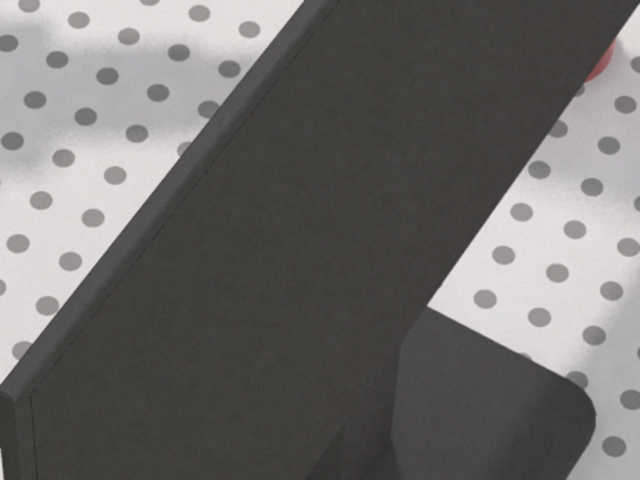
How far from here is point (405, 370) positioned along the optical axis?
1614 millimetres

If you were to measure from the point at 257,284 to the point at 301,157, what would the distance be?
60 millimetres

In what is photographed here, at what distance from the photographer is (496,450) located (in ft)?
5.211

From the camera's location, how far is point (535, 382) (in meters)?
1.613

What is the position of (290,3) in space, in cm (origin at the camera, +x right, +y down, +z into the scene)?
(-1.7, -13.9, 176.7)

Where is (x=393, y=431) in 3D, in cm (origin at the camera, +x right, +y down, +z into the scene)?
(3.9, 10.2, 159.3)

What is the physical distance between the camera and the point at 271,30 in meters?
1.755

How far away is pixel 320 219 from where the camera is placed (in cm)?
124.6

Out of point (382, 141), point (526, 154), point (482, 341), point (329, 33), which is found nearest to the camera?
point (329, 33)

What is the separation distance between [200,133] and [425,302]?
0.414 m

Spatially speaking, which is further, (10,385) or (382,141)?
(382,141)

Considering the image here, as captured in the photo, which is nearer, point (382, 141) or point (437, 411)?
point (382, 141)

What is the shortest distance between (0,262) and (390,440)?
0.243 metres

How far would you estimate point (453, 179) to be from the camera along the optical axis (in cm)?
141.5

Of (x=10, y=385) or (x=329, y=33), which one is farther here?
(x=329, y=33)

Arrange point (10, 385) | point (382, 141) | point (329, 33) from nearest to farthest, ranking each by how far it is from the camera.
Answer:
point (10, 385) < point (329, 33) < point (382, 141)

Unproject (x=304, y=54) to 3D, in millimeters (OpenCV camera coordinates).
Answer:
(-6, -70, 1125)

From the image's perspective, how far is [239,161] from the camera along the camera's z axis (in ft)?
3.656

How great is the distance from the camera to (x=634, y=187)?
1.701 m

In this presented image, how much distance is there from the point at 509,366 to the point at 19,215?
28.8cm

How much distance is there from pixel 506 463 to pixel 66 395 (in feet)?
1.831

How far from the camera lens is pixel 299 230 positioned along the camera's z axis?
122.6cm

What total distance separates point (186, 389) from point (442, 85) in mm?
212
